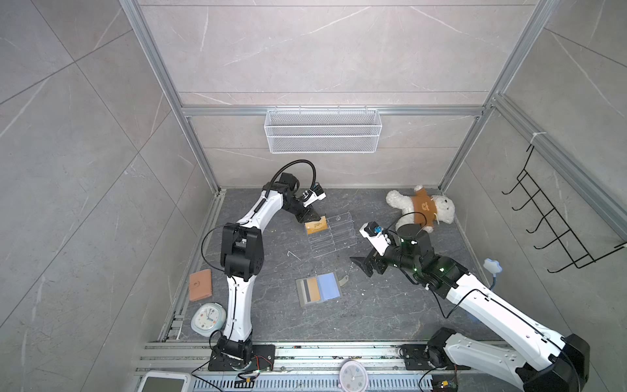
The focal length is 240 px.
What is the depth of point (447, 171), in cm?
119.4
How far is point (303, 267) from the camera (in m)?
0.951
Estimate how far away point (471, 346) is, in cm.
58.6
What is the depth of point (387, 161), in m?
1.150
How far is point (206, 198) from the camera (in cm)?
120.5
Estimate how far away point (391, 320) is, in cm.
82.8
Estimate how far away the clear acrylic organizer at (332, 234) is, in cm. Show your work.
Edges: (326, 219), (337, 249)
Physical span ≈ 13.8 cm
Apparent span = √((337 − 326)² + (249 − 219)²) = 32 px
Distance from the camera = focal length × physical span / apparent span = 240 × 13.8 / 32 = 103.5 cm
